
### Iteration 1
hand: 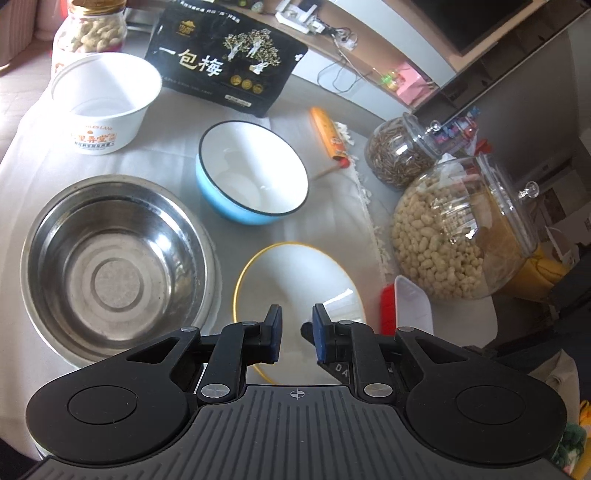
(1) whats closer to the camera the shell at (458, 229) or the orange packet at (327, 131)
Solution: The shell.
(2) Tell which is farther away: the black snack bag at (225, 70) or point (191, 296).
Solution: The black snack bag at (225, 70).
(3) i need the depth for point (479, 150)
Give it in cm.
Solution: 281.0 cm.

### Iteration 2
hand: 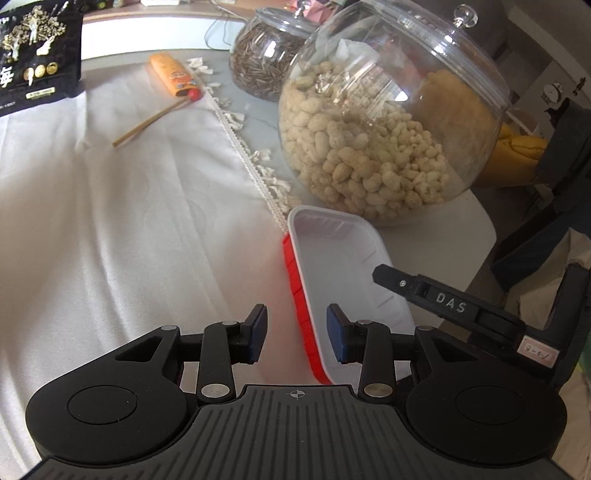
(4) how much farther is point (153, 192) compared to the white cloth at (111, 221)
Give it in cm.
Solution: 3.4 cm.
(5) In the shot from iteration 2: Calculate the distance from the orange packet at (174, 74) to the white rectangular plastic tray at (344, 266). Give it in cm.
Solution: 37.4 cm.
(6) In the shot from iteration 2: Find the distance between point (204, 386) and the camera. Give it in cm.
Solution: 6.1 cm.
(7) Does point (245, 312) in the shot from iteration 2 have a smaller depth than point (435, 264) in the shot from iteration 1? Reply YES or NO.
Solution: YES.
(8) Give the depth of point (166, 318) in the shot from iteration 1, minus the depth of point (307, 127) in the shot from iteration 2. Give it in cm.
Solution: -3.5 cm.
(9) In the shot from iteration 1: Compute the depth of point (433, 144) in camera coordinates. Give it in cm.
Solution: 52.6 cm.
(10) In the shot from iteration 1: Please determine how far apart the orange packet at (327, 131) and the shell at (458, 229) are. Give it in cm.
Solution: 32.6 cm.
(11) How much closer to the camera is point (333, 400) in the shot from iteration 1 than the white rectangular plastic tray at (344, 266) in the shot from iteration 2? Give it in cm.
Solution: 23.8 cm.
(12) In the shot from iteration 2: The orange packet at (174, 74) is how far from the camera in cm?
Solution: 33.6 cm.
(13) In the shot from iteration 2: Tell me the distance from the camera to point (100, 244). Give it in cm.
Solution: 19.5 cm.
